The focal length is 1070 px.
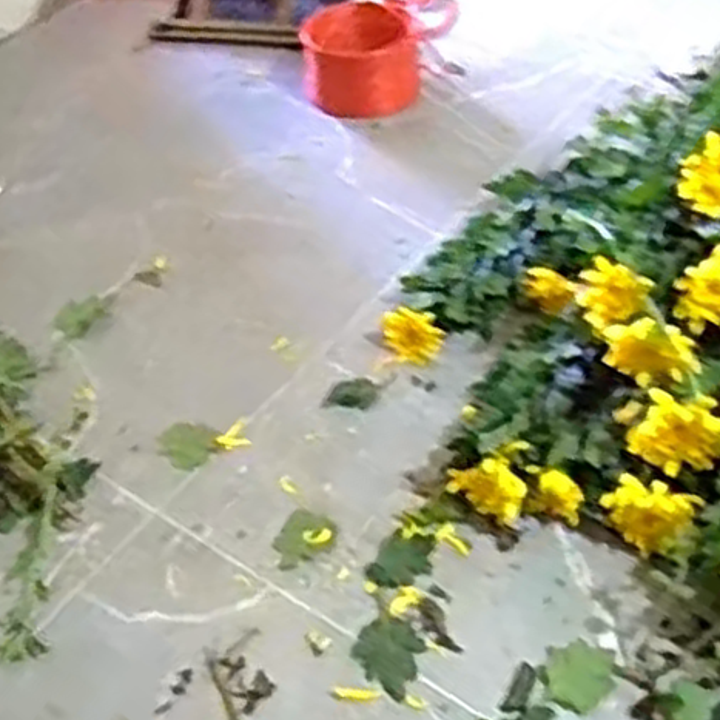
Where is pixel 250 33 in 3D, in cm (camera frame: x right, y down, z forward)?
(-16.1, -48.1, 155.5)

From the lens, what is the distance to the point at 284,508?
0.971m

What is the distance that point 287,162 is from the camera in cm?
138.4

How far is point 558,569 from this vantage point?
0.913 m

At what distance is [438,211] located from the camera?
135.9 centimetres

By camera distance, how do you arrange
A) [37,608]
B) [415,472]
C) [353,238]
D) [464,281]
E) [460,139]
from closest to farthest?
[37,608] → [415,472] → [464,281] → [353,238] → [460,139]

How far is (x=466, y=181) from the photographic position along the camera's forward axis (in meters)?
1.373

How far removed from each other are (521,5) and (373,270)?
63.0 centimetres

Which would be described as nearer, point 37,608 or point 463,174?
point 37,608

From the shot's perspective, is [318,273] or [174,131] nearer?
[318,273]

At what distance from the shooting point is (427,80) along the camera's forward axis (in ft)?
4.756

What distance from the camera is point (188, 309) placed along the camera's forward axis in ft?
3.881

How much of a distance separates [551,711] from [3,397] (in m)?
0.595

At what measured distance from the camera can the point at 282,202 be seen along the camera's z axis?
4.344ft

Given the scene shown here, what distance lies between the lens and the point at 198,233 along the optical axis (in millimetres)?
1290

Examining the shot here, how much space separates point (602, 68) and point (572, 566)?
806 millimetres

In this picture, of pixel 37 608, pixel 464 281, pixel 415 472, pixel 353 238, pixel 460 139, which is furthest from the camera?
pixel 460 139

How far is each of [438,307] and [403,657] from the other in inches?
15.06

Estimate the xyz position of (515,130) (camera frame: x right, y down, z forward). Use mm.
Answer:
(203, -301, 1407)

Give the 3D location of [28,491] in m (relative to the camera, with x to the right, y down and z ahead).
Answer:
(-0.314, 0.124, 1.003)

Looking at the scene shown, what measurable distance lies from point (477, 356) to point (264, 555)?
29.7cm

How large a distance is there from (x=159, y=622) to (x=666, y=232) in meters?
0.565

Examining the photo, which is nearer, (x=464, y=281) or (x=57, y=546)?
(x=57, y=546)
